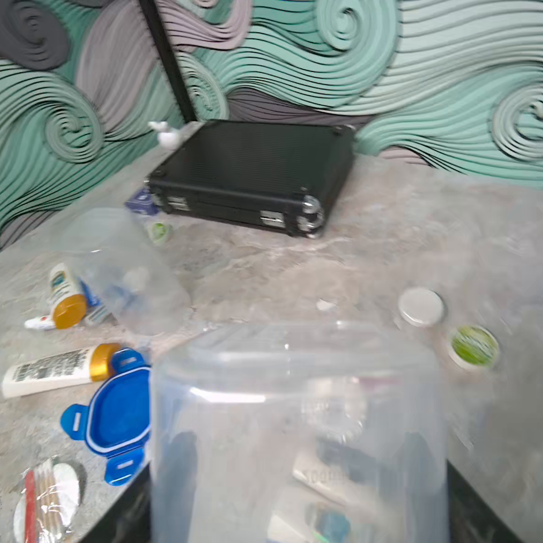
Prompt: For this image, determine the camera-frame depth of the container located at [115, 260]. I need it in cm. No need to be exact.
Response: It's about 30 cm away.

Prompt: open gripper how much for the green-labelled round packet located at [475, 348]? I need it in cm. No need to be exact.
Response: I'd put it at 5 cm.

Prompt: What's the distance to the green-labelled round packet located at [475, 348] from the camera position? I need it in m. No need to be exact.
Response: The green-labelled round packet located at [475, 348] sits about 0.33 m away.

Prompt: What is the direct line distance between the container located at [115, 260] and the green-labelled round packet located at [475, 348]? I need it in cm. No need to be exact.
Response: approx 37 cm

